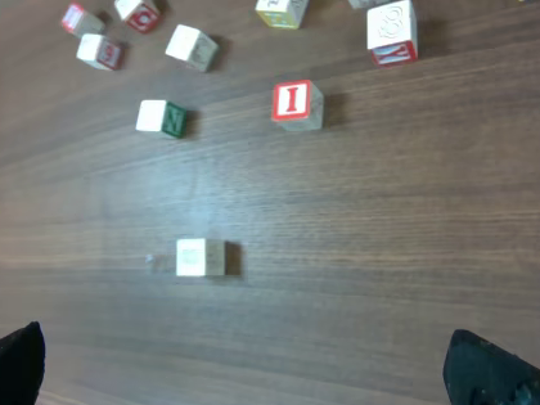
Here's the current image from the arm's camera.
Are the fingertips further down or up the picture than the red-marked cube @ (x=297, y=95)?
Down

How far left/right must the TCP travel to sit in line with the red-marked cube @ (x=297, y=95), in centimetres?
Right 3.9 centimeters

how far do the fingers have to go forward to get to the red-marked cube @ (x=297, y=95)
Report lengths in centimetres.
24.7 centimeters

